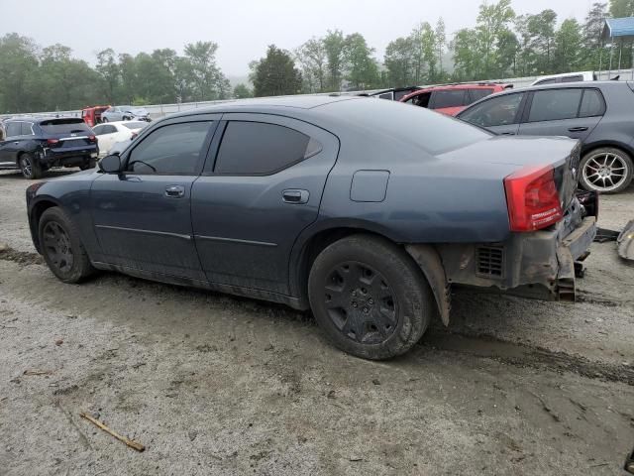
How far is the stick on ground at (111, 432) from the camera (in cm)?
253.9
